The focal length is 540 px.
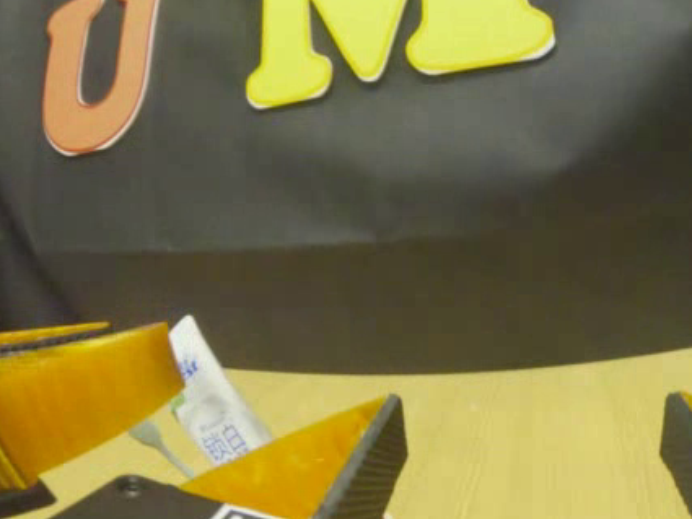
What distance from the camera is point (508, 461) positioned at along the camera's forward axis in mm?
358

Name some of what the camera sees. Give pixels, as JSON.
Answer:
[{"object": "tube", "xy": [207, 405]}]

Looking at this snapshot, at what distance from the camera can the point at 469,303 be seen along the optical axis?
52.6cm

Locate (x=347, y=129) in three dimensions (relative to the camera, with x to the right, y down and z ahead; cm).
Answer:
(-0.2, -15.3, 53.9)

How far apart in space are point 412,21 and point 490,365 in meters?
0.422

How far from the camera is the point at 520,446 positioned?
37.3cm

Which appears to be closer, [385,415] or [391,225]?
[385,415]

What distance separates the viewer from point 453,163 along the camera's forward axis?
1.620 feet

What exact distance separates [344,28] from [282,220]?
0.815 feet

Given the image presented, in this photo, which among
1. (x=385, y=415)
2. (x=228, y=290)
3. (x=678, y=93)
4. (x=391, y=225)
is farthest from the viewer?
(x=228, y=290)

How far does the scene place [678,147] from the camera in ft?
1.294

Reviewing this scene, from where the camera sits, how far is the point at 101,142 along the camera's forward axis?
686 mm

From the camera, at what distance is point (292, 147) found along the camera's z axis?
56.9 cm

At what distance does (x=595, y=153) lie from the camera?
43.1 centimetres

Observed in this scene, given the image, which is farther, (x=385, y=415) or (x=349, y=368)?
(x=349, y=368)

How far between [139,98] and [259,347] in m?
0.394

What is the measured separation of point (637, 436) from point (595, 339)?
0.554 feet

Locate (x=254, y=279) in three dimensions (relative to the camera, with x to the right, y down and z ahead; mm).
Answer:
(-109, 28, 614)
